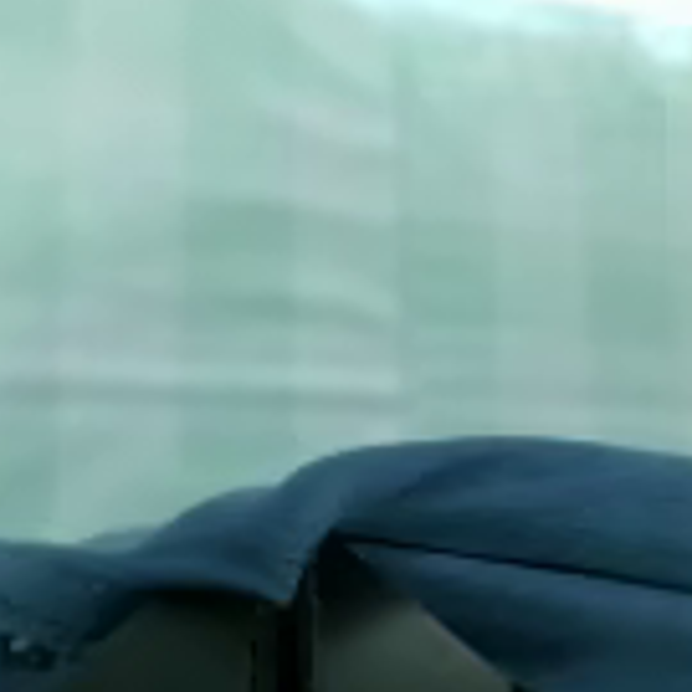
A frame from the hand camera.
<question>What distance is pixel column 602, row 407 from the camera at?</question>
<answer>44.0 cm</answer>
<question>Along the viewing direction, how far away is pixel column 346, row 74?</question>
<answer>42.8 cm</answer>
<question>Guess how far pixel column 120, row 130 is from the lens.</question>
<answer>39.2 cm</answer>
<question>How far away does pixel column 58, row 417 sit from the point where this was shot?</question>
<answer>36.7 cm</answer>
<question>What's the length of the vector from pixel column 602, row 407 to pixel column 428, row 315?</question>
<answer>7.3 cm</answer>
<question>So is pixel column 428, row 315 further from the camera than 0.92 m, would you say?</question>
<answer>no</answer>
